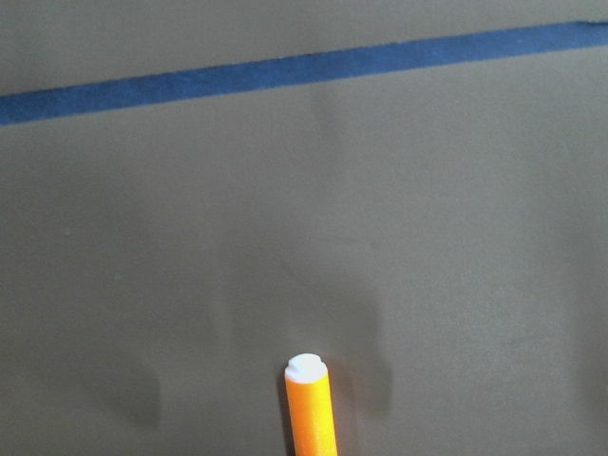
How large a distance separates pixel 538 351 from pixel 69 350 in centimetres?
18.2

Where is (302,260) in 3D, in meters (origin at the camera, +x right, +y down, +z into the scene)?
(-0.001, 0.011, 0.167)

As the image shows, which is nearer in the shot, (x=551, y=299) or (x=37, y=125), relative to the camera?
(x=37, y=125)

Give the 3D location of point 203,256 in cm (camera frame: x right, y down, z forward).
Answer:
(-3.7, 0.9, 16.4)

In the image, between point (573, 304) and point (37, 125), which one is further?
point (573, 304)

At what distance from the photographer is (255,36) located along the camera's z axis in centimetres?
15.7

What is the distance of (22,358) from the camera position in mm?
164

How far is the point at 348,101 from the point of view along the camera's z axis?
16.2 centimetres

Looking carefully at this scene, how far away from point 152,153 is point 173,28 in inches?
1.75

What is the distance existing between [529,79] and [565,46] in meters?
0.018

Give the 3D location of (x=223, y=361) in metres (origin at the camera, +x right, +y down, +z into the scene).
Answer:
(-0.031, 0.050, 0.169)

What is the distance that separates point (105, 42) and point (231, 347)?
0.389ft

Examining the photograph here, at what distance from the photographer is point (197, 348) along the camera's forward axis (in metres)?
0.168

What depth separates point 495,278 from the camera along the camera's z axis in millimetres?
173

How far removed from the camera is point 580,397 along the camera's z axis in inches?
7.13

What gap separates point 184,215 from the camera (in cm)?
16.2

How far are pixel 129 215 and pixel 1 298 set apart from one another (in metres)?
0.056

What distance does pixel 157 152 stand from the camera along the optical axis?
0.159 m

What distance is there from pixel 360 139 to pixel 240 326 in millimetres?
84

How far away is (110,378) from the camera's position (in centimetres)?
16.7
